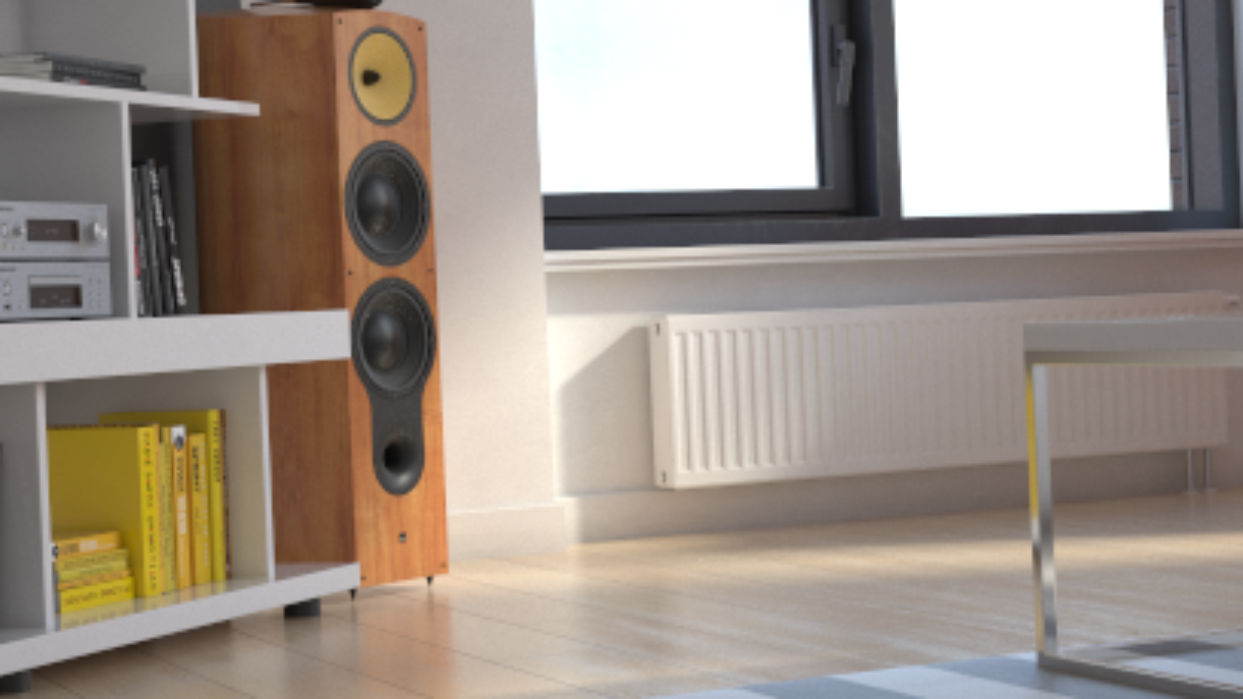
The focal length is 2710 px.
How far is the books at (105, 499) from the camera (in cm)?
414.4
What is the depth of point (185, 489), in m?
4.327
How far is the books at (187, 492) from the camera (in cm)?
431.2
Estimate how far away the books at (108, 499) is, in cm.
411.4
